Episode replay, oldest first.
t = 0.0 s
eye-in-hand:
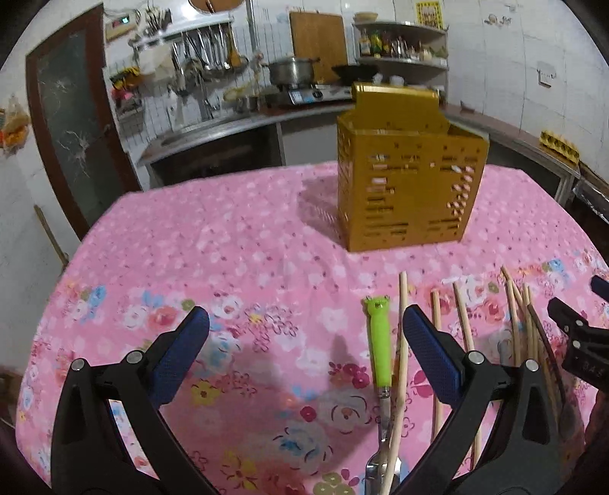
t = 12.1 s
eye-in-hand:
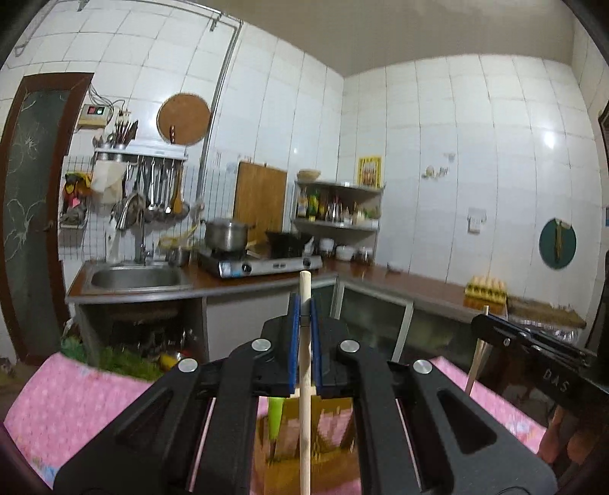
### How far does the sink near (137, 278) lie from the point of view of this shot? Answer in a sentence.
Relative to the camera, the sink near (137, 278) sits at a depth of 35.0 inches.

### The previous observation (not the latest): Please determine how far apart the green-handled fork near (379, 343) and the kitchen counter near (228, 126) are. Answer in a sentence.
distance from the green-handled fork near (379, 343) to the kitchen counter near (228, 126) is roughly 37.4 inches

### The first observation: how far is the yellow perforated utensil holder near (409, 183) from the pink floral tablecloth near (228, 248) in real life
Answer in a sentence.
Taking depth into account, the pink floral tablecloth near (228, 248) and the yellow perforated utensil holder near (409, 183) are 8.2 inches apart.

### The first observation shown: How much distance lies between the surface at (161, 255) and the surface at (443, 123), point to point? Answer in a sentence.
A string stretched from the surface at (161, 255) to the surface at (443, 123) would measure 15.6 inches.

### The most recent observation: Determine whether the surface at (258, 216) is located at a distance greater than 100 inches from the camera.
nope

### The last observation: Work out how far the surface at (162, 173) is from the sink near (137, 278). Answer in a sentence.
A string stretched from the surface at (162, 173) to the sink near (137, 278) would measure 24.5 inches.

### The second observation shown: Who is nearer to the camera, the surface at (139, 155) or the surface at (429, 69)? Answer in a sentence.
The surface at (139, 155) and the surface at (429, 69) differ in depth, and the closer of them is the surface at (139, 155).

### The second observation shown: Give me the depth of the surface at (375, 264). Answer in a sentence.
The surface at (375, 264) sits 77.2 inches from the camera.

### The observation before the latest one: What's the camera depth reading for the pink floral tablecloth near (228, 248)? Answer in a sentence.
The depth of the pink floral tablecloth near (228, 248) is 10.6 inches.

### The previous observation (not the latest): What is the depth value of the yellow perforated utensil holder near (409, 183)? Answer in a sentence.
In camera coordinates, the yellow perforated utensil holder near (409, 183) has a depth of 7.8 inches.

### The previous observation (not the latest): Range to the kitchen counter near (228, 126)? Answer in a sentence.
The distance from the camera to the kitchen counter near (228, 126) is 33.3 inches.

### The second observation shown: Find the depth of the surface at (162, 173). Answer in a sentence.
The distance from the camera to the surface at (162, 173) is 44.7 inches.

